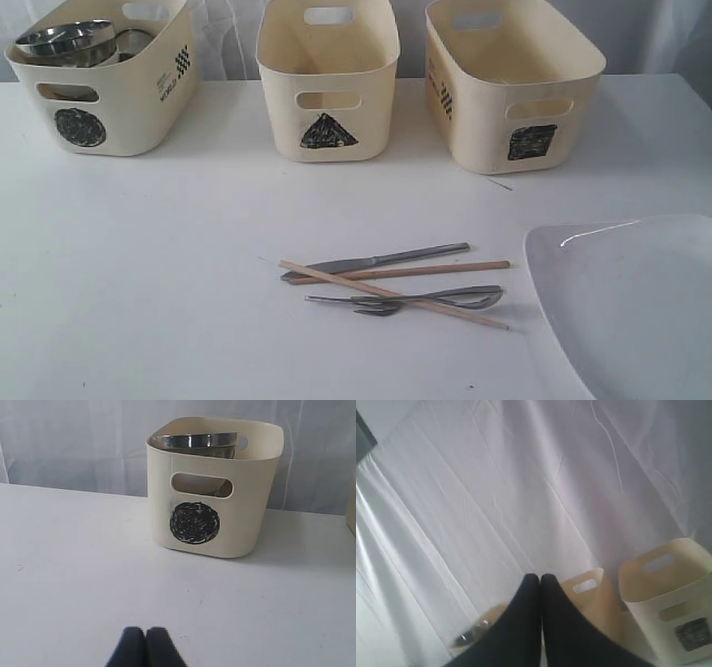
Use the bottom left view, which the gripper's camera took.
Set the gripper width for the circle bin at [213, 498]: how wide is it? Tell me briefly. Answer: Somewhere near 0.157 metres.
